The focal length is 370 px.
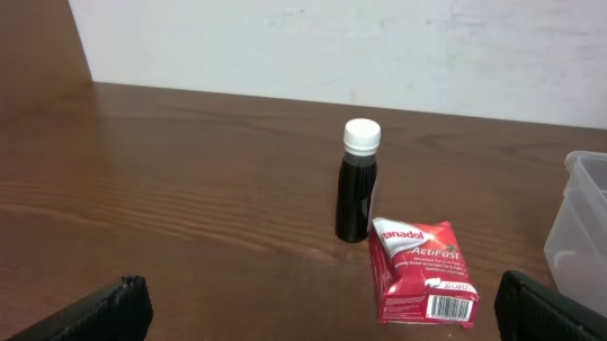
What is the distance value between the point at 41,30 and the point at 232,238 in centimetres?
52.5

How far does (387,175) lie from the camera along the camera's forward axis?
0.444m

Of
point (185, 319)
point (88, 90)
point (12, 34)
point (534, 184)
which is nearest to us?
point (185, 319)

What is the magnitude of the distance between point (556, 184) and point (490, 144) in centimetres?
10.4

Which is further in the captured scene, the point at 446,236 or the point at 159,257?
the point at 159,257

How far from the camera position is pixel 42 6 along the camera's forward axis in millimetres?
593

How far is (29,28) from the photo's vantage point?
58.1 centimetres

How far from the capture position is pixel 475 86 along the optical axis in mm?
550

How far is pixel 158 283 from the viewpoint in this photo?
0.307 metres

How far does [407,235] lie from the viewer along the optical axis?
0.299 m

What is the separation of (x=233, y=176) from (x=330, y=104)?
25.4 centimetres

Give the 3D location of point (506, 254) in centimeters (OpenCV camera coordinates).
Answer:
(18.7, 7.8, 33.2)

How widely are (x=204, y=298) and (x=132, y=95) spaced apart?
1.610ft

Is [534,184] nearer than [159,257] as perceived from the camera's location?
No

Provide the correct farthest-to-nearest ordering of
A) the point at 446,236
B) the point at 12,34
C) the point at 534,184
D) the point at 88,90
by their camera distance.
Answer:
the point at 88,90
the point at 12,34
the point at 534,184
the point at 446,236

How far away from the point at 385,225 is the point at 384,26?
34.3 cm

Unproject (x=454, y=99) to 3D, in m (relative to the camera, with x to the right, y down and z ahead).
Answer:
(0.239, -0.112, 0.568)

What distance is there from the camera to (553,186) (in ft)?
1.386

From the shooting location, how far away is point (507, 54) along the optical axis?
0.515 m

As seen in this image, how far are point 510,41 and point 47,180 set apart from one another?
24.77 inches

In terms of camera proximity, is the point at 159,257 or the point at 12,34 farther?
the point at 12,34

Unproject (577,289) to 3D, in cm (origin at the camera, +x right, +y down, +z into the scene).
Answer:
(21.0, 9.2, 27.4)

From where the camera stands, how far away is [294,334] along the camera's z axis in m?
0.268
